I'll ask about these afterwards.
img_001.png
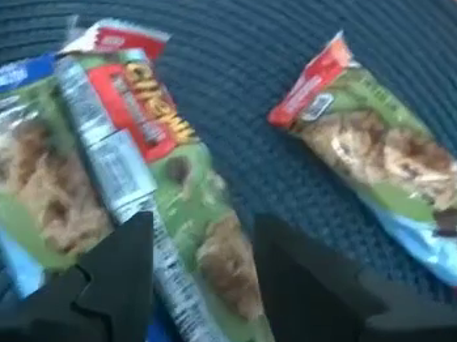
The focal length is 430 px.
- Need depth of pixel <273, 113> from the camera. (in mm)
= 147
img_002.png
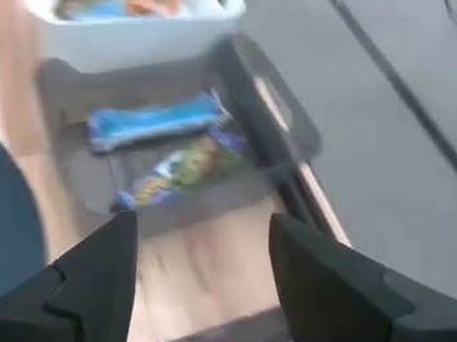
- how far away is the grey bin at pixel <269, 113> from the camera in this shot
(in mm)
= 384
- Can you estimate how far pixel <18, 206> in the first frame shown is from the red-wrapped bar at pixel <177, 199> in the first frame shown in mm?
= 42
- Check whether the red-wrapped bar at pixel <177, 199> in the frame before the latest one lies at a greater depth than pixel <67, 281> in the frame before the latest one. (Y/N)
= Y.
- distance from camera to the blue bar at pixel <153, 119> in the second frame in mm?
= 373
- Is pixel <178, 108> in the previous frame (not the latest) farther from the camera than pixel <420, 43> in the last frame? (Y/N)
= N.
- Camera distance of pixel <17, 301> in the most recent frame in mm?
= 58
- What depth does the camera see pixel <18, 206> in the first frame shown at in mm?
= 105
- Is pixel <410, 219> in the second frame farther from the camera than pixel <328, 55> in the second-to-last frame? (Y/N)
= Y.
